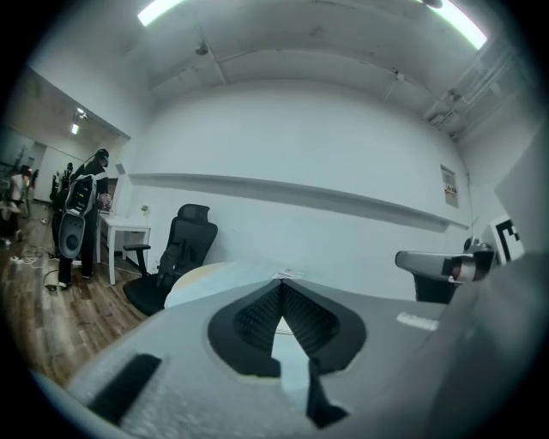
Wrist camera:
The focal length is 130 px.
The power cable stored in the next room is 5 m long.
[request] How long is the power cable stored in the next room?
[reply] 5 m
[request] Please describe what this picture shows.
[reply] A wide fisheye view from a gripper with black ridged fingers shows a white-walled room with a wooden floor, a black office chair, white furniture and someone or something dark standing at the left.
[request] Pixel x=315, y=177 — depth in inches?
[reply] 40.8 inches
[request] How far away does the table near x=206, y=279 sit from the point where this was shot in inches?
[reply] 23.2 inches
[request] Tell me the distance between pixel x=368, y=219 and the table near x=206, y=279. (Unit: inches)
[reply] 53.6 inches
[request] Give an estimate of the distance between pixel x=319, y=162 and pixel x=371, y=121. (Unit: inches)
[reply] 34.6 inches
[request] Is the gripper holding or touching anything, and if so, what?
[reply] Nothing clearly in its grip
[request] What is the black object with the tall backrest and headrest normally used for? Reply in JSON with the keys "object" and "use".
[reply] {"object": "office chair", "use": "sitting on, usually at a desk"}
